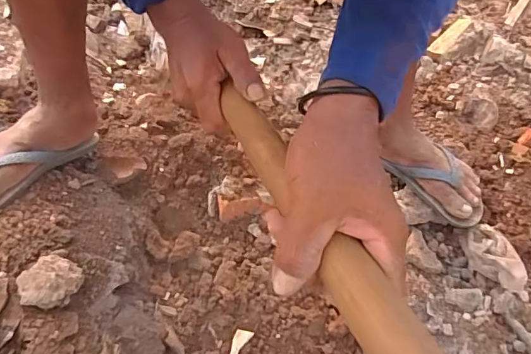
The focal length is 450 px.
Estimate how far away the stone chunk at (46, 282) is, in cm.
57.2
